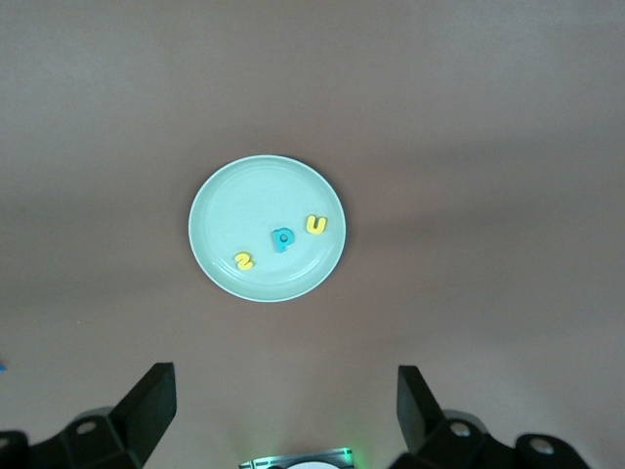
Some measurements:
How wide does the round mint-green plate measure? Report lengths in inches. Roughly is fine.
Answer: 8
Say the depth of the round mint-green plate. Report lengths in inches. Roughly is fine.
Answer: 20
